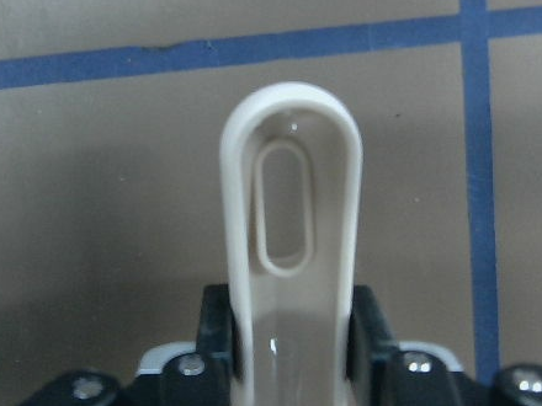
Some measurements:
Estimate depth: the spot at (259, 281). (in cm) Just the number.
15.7
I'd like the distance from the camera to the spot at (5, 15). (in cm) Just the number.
19.1
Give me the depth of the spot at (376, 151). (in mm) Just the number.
210
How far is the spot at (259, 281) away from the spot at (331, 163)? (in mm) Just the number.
38
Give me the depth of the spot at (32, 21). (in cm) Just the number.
19.2
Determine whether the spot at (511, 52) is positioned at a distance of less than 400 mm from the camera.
Yes
